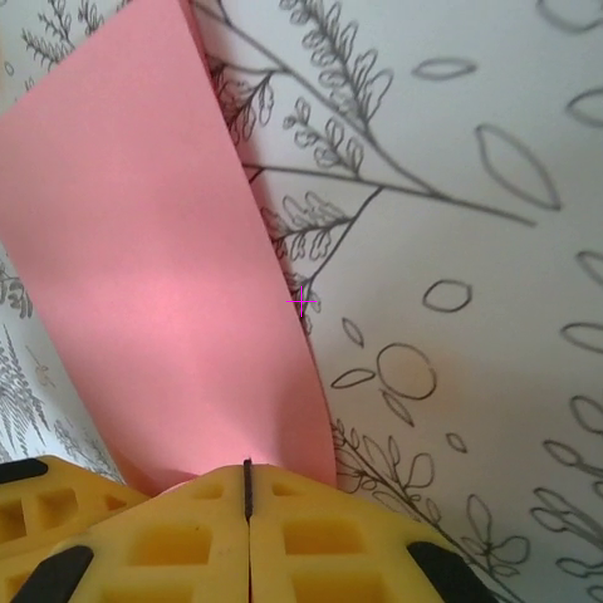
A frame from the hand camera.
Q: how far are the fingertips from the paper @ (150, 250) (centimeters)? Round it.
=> 5 cm.
